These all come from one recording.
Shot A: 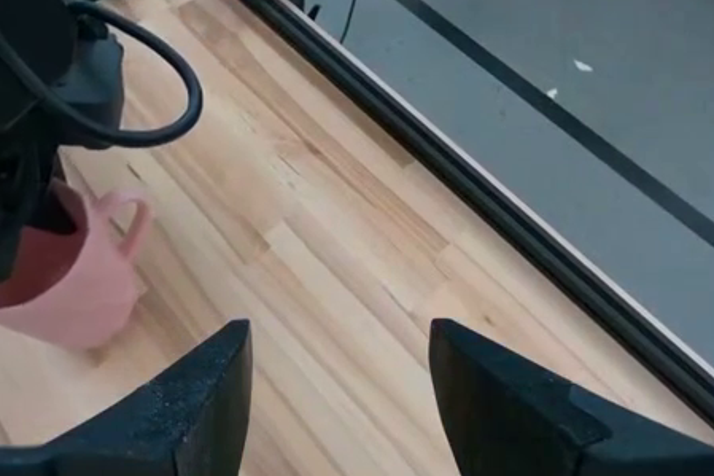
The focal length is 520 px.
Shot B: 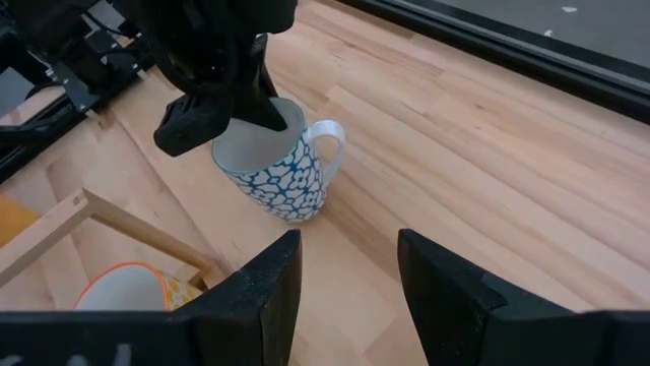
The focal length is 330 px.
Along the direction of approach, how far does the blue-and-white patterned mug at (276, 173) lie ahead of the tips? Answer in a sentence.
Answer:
For the fingertips to be even with the blue-and-white patterned mug at (276, 173), the arm must advance 15.7 centimetres.
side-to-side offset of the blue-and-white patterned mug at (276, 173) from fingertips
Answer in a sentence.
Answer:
The left-right offset of the blue-and-white patterned mug at (276, 173) with respect to the end effector is 4.8 centimetres left.
